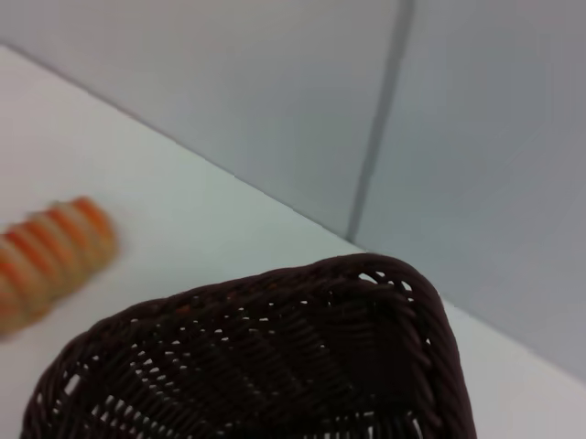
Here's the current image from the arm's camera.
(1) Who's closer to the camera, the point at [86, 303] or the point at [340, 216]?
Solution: the point at [86, 303]
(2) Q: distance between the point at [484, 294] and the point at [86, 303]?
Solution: around 28.8 cm
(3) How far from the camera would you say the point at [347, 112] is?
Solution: around 36.4 cm
